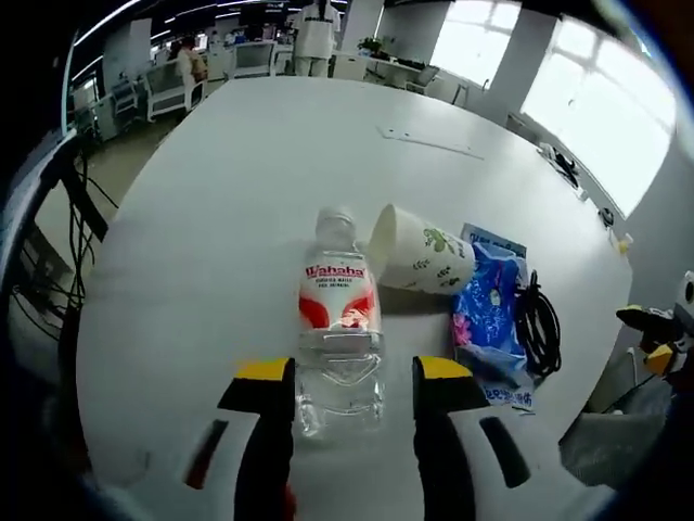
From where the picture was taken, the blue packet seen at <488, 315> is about 0.187 m away.
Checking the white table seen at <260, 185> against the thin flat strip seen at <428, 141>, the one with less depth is the white table.
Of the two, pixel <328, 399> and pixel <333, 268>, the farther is pixel <333, 268>.
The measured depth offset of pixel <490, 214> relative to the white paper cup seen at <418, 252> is 0.163 m.
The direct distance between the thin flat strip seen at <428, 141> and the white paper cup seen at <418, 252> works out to 0.396 m.
